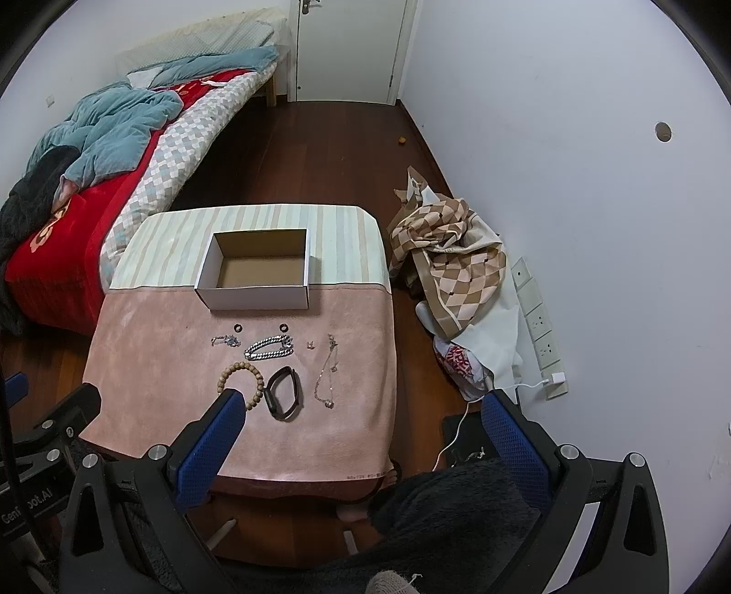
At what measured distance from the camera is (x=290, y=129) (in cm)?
160.3

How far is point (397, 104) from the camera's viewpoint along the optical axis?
2.018m

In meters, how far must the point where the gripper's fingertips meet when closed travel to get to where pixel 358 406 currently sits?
0.294

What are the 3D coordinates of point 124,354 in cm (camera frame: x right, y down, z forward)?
(-44.0, 8.1, 37.6)

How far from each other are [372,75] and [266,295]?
7.731ft

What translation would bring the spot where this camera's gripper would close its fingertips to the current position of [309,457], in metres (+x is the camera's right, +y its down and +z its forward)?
(-0.076, 0.172, 0.227)

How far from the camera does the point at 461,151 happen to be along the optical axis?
3.700ft

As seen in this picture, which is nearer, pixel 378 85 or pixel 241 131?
pixel 241 131

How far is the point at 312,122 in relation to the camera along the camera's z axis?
1.688m

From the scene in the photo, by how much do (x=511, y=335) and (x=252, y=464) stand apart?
77.0 centimetres

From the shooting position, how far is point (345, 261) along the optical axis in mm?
526

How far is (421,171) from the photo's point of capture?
1495mm

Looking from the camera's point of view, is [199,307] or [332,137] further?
[332,137]

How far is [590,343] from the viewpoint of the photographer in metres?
0.526

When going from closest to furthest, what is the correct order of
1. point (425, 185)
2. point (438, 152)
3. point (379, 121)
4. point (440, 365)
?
point (440, 365) < point (425, 185) < point (438, 152) < point (379, 121)

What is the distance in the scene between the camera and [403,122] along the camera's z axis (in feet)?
6.028

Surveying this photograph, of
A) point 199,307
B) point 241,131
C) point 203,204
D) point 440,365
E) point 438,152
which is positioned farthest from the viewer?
point 241,131

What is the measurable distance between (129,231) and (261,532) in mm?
902

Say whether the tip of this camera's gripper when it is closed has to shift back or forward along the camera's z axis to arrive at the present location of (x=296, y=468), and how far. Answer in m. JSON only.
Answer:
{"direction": "forward", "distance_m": 0.217}

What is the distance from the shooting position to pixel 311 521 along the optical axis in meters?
0.644

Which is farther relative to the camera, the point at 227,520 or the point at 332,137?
the point at 332,137

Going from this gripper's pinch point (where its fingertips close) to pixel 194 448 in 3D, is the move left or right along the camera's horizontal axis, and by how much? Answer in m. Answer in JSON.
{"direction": "left", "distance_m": 0.054}

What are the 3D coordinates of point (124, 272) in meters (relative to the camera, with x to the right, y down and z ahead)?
(-0.527, -0.086, 0.454)

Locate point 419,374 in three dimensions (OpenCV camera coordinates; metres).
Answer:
(0.186, 0.209, 0.899)

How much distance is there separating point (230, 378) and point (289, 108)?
228.1 centimetres

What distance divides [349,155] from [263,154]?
0.519 meters

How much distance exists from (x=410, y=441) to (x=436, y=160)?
1.458 m
